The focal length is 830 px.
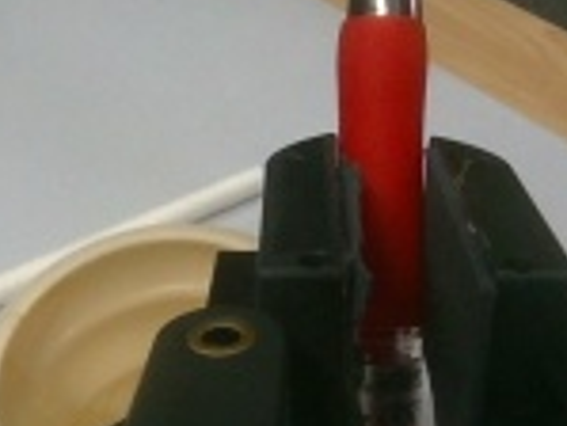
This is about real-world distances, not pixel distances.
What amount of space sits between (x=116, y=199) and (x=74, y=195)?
0.020 meters

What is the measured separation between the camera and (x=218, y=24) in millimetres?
454

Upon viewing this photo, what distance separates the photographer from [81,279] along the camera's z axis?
22.9 cm

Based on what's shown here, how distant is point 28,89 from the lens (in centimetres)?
42.4

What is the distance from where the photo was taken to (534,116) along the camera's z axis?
42.6cm

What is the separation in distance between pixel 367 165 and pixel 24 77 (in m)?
0.366

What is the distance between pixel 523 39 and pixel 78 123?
253mm

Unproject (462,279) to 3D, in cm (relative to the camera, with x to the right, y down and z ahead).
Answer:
(1.8, 0.7, 8.3)

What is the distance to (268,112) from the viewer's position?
0.405 m

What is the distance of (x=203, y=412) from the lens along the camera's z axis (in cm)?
6.2

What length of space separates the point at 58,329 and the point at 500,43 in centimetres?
32.6

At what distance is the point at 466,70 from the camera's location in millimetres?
453

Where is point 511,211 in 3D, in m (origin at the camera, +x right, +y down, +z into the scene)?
(0.024, 0.000, 0.086)

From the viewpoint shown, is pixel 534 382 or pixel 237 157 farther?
pixel 237 157

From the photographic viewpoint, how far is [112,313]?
24.6 centimetres

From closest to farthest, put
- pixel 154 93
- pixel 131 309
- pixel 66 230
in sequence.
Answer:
pixel 131 309
pixel 66 230
pixel 154 93

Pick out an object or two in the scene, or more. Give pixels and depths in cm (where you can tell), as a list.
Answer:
- white stick (28, 279)
- cream ribbed cup (85, 340): 24.5 cm
- red pen (378, 93)
